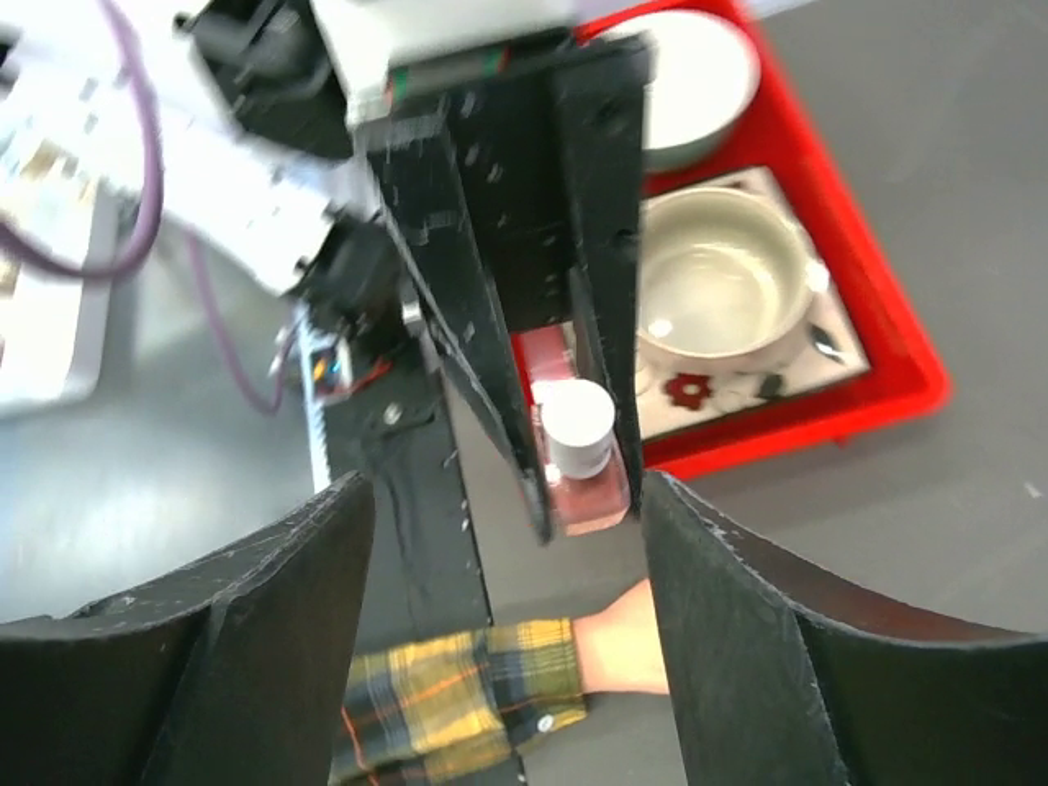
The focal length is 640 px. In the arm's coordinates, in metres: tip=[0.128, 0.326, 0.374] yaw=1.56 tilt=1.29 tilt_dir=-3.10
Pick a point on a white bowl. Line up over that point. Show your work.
White bowl: pixel (732, 277)
Going straight down, the gripper lands at: (529, 517)
Offset right in the image ≈ 0.123 m
Offset up in the image ≈ 0.254 m
Image right, in the arm's axes = (cos(yaw), sin(yaw)) = (cos(1.56), sin(1.56)) = (0.011, 1.000)
Image up, in the arm's axes = (-sin(yaw), cos(yaw)) = (-1.000, 0.011)
Move = offset right · image right + offset up · image up = 0.123 · (0.011, 1.000) + 0.254 · (-1.000, 0.011) = (-0.253, 0.126) m
Goal = tip + move = (0.128, 0.326) + (-0.253, 0.126) = (-0.125, 0.452) m
Distance to move = √((-0.253)² + 0.126²) = 0.283 m
Lined up already (within 0.02 m)? 0.283 ≥ 0.02, so no
